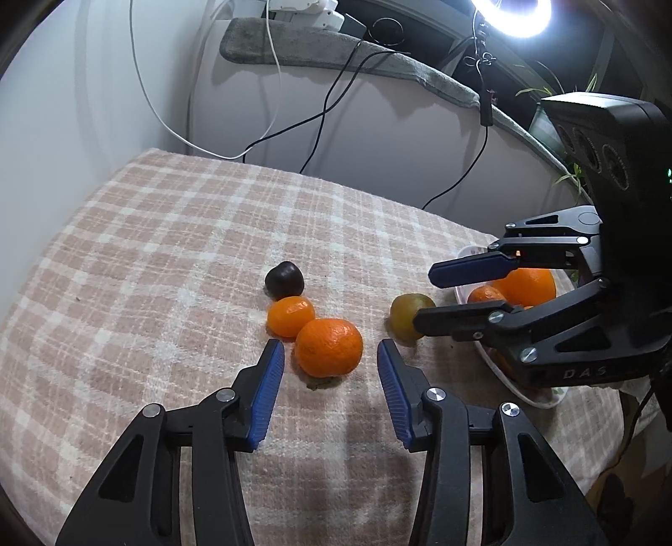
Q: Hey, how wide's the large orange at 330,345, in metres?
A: ~0.036 metres
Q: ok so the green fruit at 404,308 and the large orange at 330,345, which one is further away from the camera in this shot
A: the green fruit
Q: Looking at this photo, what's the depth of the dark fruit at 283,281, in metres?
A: ~0.161 metres
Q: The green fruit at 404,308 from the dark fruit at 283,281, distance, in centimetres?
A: ~8.0 centimetres
